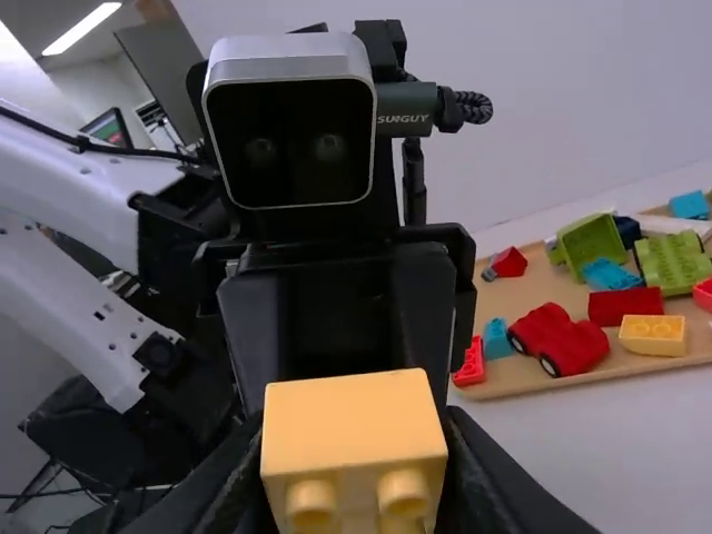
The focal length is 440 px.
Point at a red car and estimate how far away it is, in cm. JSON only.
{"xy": [570, 345], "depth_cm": 41.4}
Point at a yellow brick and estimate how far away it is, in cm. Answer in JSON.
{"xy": [652, 335], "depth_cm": 38.5}
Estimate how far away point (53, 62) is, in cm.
346.5
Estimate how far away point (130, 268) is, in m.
0.26
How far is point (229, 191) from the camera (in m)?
0.12
